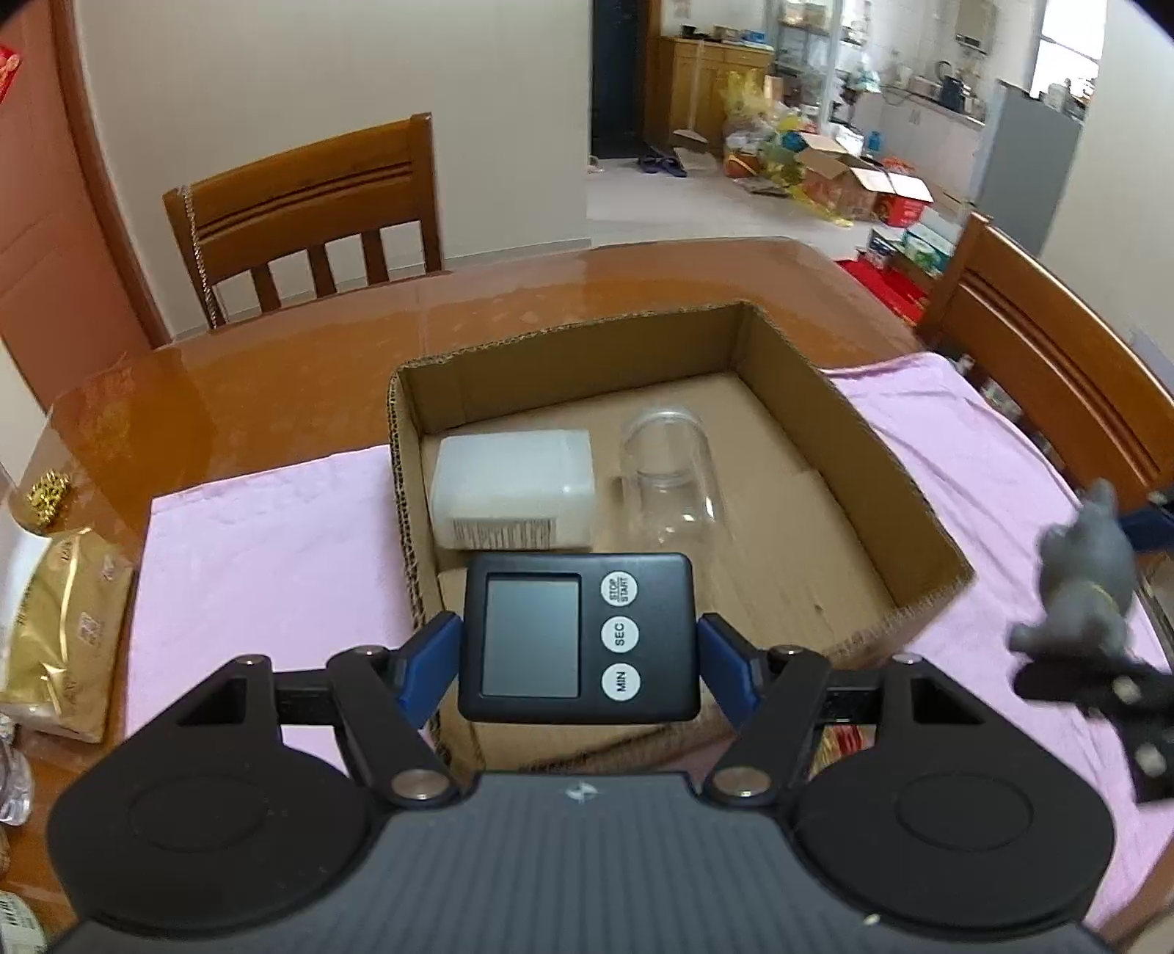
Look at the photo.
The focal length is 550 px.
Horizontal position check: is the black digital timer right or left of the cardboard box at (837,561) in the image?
left
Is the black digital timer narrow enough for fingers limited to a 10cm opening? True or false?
true
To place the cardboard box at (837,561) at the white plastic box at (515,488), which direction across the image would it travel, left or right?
left
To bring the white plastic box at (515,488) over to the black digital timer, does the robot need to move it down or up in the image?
down
